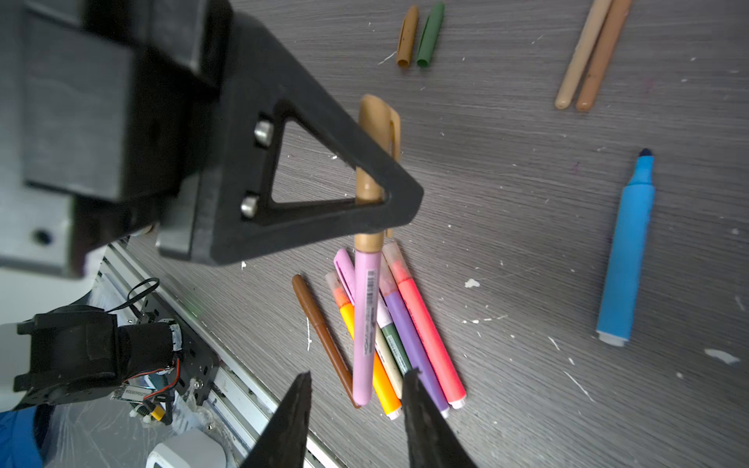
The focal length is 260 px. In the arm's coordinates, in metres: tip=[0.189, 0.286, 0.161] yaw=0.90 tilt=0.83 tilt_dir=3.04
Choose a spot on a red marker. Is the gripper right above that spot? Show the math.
Red marker: pixel (435, 350)
Spot straight below the gripper: (445, 334)
Offset right in the image: about -0.006 m
Offset up in the image: about -0.011 m
Image right, in the arm's axes = (cos(yaw), sin(yaw)) = (cos(0.90), sin(0.90)) = (0.622, 0.783)
Image up, in the arm's axes = (-sin(yaw), cos(yaw)) = (-0.783, 0.622)
Move = offset right * image right + offset up * image up = -0.006 * (0.622, 0.783) + (-0.011) * (-0.783, 0.622) = (0.005, -0.012) m
New position = tip + move = (0.189, 0.286) + (0.005, -0.012) = (0.194, 0.274) m
Distance to move = sqrt(0.005^2 + (-0.012)^2) = 0.013 m
Lined up (within 0.02 m)? 0.013 < 0.02, so yes
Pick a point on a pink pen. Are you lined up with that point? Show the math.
Pink pen: pixel (378, 117)
Spot straight below the gripper: (445, 334)
Offset right in the image: about 0.014 m (measured in the arm's xy plane; from this camera angle, the point appears left of the landing spot)
Offset up in the image: about 0.092 m
Image right, in the arm's axes = (cos(yaw), sin(yaw)) = (cos(0.90), sin(0.90)) = (0.622, 0.783)
Image up, in the arm's axes = (-sin(yaw), cos(yaw)) = (-0.783, 0.622)
Move = offset right * image right + offset up * image up = 0.014 * (0.622, 0.783) + 0.092 * (-0.783, 0.622) = (-0.063, 0.068) m
New position = tip + move = (0.189, 0.286) + (-0.063, 0.068) = (0.126, 0.354) m
Distance to move = sqrt((-0.063)^2 + 0.068^2) = 0.093 m
Lined up (within 0.02 m)? 0.093 >= 0.02, so no
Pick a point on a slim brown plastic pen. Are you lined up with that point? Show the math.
Slim brown plastic pen: pixel (305, 298)
Spot straight below the gripper: (445, 334)
Offset right in the image: about -0.141 m
Offset up in the image: about 0.028 m
Image right, in the arm's axes = (cos(yaw), sin(yaw)) = (cos(0.90), sin(0.90)) = (0.622, 0.783)
Image up, in the arm's axes = (-sin(yaw), cos(yaw)) = (-0.783, 0.622)
Move = offset right * image right + offset up * image up = -0.141 * (0.622, 0.783) + 0.028 * (-0.783, 0.622) = (-0.110, -0.093) m
New position = tip + move = (0.189, 0.286) + (-0.110, -0.093) = (0.079, 0.193) m
Distance to move = sqrt((-0.110)^2 + (-0.093)^2) = 0.144 m
Lined up (within 0.02 m)? 0.144 >= 0.02, so no
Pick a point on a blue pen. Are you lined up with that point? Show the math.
Blue pen: pixel (638, 194)
Spot straight below the gripper: (445, 334)
Offset right in the image: about 0.128 m
Offset up in the image: about 0.089 m
Image right, in the arm's axes = (cos(yaw), sin(yaw)) = (cos(0.90), sin(0.90)) = (0.622, 0.783)
Image up, in the arm's axes = (-sin(yaw), cos(yaw)) = (-0.783, 0.622)
Move = offset right * image right + offset up * image up = 0.128 * (0.622, 0.783) + 0.089 * (-0.783, 0.622) = (0.010, 0.156) m
New position = tip + move = (0.189, 0.286) + (0.010, 0.156) = (0.199, 0.442) m
Distance to move = sqrt(0.010^2 + 0.156^2) = 0.156 m
Lined up (within 0.02 m)? 0.156 >= 0.02, so no
